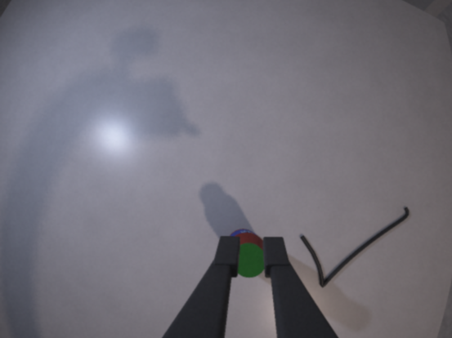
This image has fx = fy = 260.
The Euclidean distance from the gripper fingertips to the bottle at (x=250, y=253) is 9 cm.
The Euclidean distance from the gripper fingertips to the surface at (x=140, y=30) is 42 cm.
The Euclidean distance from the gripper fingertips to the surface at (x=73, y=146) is 35 cm.
